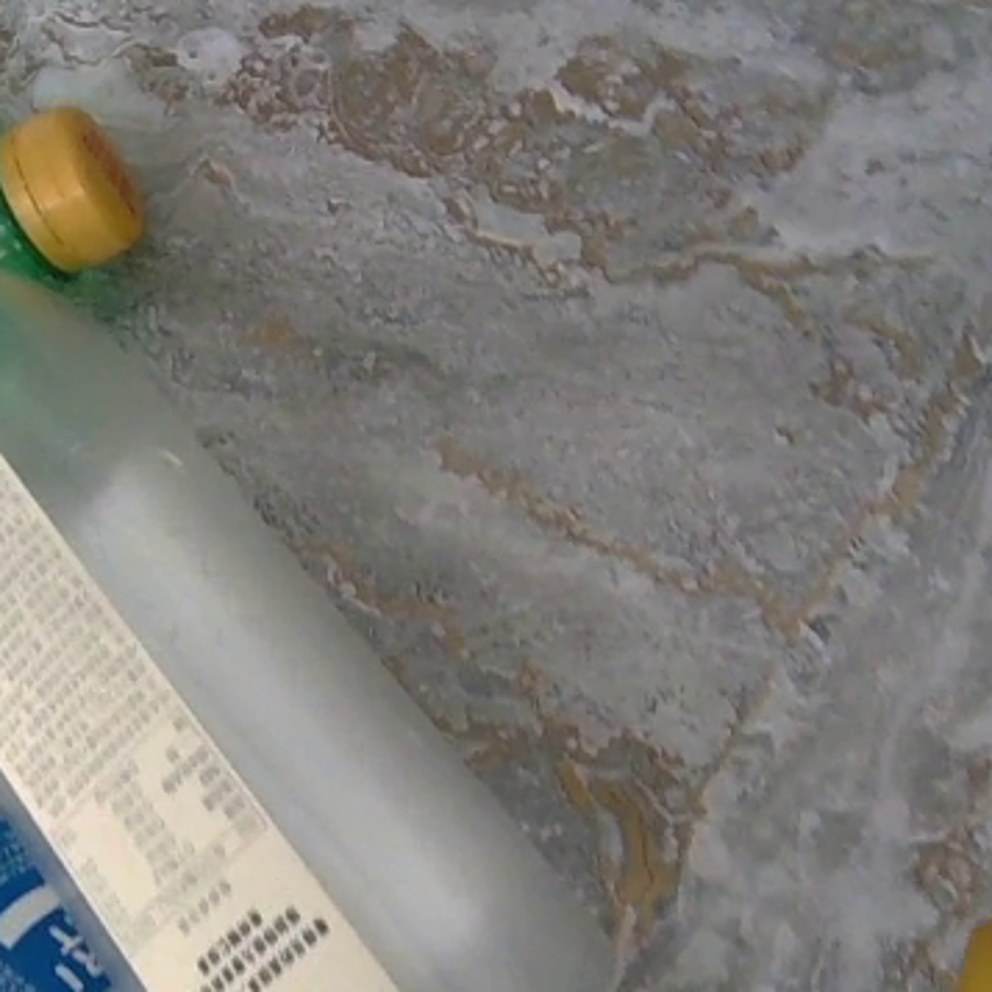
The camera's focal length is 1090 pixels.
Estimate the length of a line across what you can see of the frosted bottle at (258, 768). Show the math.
True size ≈ 6.2 cm
Opposite edges: (77, 916), (381, 669)
Size in pixels = sqrt((381 - 77)^2 + (916 - 669)^2) = 392 px
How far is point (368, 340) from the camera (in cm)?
21.6
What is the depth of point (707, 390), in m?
0.19
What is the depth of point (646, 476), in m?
0.19
